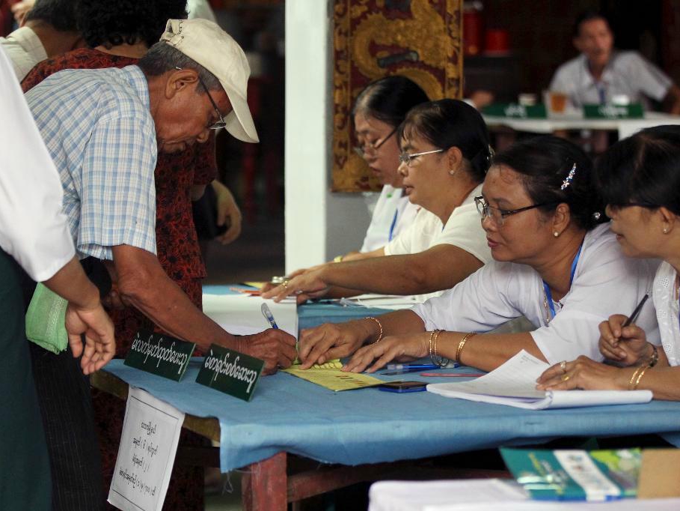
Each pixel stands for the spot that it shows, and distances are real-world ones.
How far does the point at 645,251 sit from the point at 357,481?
87cm

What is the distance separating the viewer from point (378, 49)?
314 inches

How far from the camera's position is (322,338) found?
4615 millimetres

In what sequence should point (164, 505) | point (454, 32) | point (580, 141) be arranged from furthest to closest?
point (580, 141) > point (454, 32) > point (164, 505)

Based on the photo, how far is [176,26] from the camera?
4195 mm

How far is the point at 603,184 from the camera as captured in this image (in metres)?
4.15

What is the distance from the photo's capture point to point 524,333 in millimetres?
4516

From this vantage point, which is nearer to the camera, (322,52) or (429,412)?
(429,412)

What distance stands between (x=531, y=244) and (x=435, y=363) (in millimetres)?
399

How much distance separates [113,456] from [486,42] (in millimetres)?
14082

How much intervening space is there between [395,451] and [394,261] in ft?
7.54

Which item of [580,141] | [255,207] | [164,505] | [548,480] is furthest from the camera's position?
[255,207]

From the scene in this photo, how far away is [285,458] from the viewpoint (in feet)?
11.2

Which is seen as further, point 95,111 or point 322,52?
point 322,52

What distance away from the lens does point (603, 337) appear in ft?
14.1

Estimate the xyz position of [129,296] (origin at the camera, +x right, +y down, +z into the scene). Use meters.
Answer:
(-0.46, 0.09, 3.86)

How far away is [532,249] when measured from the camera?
4.65 m

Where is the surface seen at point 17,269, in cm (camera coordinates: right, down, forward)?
(-63, 3, 347)

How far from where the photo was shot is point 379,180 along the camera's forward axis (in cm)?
786

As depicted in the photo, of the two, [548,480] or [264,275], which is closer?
[548,480]

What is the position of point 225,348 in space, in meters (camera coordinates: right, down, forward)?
(-0.25, 0.20, 3.92)

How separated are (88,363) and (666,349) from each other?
4.53 feet

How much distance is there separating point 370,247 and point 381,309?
1891 millimetres
